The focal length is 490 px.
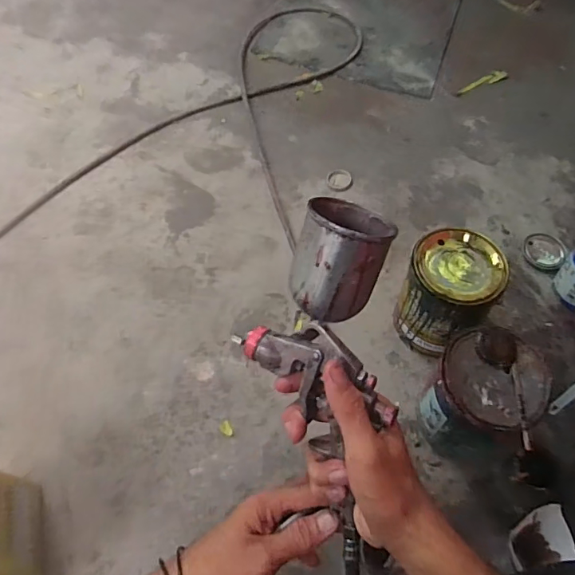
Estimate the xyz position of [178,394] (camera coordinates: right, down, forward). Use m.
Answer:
(-0.198, 0.194, 0.925)

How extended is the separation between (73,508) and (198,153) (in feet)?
2.637

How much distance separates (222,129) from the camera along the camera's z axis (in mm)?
1269

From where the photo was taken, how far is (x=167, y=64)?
141.3 cm

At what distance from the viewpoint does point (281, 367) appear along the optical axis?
40.6 cm

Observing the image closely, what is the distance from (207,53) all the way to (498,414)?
1.282 meters

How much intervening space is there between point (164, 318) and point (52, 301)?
0.752 ft

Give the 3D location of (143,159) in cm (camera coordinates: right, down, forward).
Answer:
(-35.3, -31.6, 120.7)

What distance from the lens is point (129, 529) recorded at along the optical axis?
817mm

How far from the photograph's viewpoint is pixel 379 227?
43.2cm

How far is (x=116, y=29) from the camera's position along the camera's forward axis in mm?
1526

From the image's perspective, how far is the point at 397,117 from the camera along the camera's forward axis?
1315 mm

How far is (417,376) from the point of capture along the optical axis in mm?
919

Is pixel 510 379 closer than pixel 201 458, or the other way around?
pixel 510 379

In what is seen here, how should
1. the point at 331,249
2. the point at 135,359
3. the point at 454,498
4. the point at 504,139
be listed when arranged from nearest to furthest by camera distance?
the point at 331,249 → the point at 454,498 → the point at 135,359 → the point at 504,139

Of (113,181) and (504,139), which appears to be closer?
(113,181)

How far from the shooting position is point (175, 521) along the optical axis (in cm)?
82.7

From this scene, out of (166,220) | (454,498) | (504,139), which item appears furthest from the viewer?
(504,139)

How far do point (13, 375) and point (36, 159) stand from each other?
55.7cm

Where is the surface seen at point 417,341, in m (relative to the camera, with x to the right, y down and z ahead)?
(0.249, 0.102, 0.918)

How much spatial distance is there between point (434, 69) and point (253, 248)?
855 mm

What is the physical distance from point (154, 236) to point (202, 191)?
16.0 cm

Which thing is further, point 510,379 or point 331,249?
point 510,379
